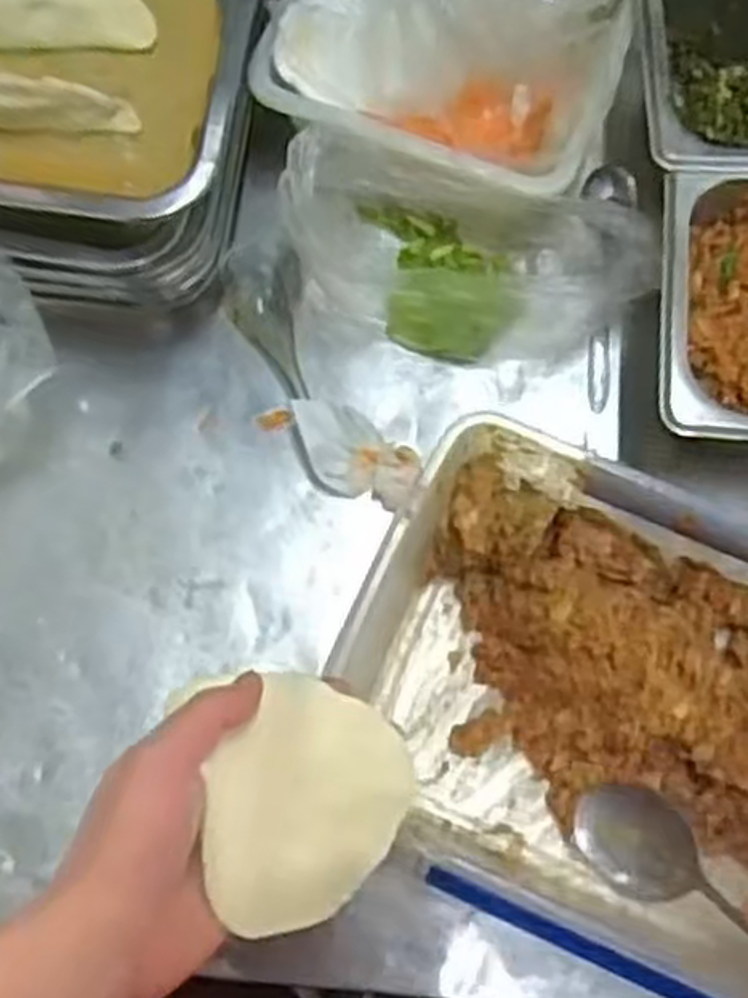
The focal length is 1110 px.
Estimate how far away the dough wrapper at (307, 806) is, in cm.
46.5
